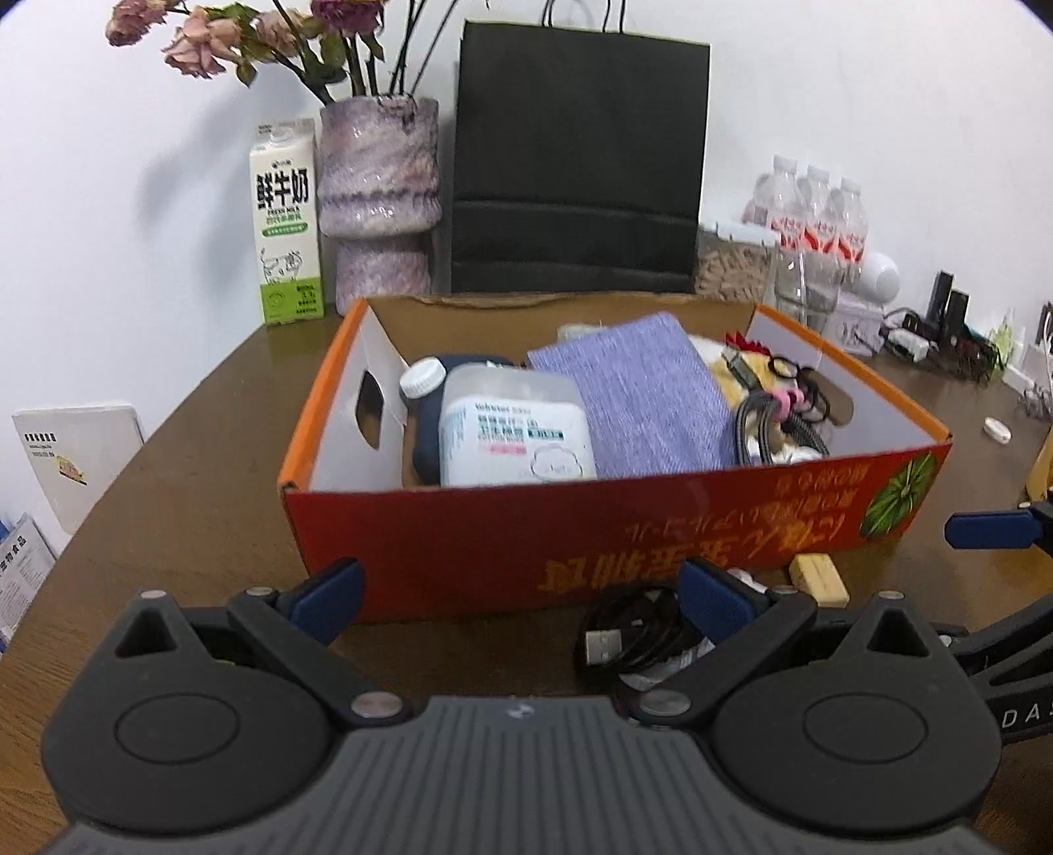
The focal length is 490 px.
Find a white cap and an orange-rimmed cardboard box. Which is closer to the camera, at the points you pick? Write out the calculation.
White cap: pixel (426, 375), depth ≈ 30.2 cm
Orange-rimmed cardboard box: pixel (436, 553), depth ≈ 16.6 cm
Comparison: 16.6 < 30.2
Answer: orange-rimmed cardboard box
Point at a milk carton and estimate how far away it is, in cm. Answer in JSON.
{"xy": [283, 152], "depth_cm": 40.9}
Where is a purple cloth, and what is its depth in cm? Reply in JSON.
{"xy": [656, 408], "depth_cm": 26.3}
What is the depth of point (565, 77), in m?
0.386
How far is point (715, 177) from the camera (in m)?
0.539
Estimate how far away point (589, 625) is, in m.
0.177
